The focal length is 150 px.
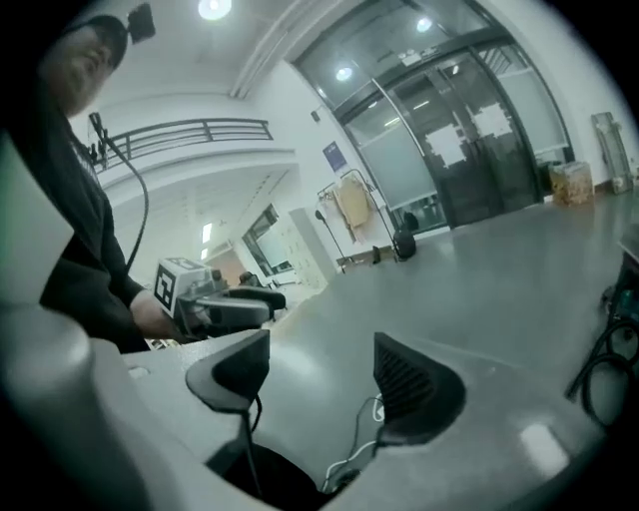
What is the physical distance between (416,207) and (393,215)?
0.43 m

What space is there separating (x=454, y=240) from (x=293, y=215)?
2.91 m

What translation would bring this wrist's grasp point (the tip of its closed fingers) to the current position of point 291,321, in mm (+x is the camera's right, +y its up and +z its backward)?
(-417, -922, -1991)

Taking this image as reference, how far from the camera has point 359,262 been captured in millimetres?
2902

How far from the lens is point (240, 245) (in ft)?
20.32

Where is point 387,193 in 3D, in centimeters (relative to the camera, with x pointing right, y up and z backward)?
(119.9, 111.0, -239.8)

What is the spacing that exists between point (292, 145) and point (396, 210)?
2.43 meters

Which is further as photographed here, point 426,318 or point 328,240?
point 328,240

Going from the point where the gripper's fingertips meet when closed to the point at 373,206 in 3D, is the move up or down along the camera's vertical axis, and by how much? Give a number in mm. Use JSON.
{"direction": "up", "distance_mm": 878}

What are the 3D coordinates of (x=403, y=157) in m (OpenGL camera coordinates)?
(1.337, 1.575, -1.950)

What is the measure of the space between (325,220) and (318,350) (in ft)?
7.61

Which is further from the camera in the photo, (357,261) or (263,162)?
(357,261)

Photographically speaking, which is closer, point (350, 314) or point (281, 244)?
point (350, 314)

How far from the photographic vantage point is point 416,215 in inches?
89.77

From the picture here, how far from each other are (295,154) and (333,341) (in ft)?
10.80

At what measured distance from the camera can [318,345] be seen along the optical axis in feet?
4.46

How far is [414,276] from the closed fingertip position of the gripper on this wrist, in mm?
1829

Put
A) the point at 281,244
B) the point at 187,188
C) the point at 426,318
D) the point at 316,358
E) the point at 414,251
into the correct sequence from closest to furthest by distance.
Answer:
1. the point at 426,318
2. the point at 316,358
3. the point at 187,188
4. the point at 414,251
5. the point at 281,244

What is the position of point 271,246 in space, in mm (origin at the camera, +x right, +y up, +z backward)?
(-1838, 380, -5510)

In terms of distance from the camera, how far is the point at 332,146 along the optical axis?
2236 mm

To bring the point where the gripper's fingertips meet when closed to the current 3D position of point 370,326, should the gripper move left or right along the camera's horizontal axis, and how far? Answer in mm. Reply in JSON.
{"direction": "right", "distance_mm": 475}

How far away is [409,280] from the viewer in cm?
155.0

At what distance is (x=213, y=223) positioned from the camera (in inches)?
114.48

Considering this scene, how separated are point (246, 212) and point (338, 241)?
3430 millimetres

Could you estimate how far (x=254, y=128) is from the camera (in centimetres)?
241.0

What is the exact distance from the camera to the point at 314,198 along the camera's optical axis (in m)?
3.01

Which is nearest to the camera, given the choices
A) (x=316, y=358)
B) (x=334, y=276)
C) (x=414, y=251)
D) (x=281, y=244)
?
(x=316, y=358)
